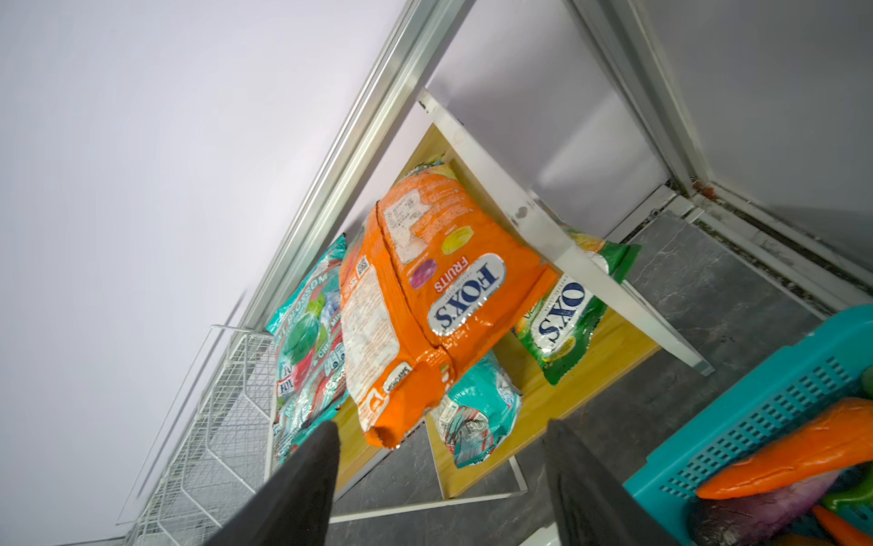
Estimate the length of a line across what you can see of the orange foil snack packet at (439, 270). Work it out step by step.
Physical span: about 11.5 cm
Edge pixels: (346, 366), (491, 218)
Apparent span = sqrt((491 - 346)^2 + (366 - 218)^2) = 207 px
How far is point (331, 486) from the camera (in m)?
0.088
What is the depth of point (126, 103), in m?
0.224
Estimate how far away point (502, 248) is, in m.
0.136
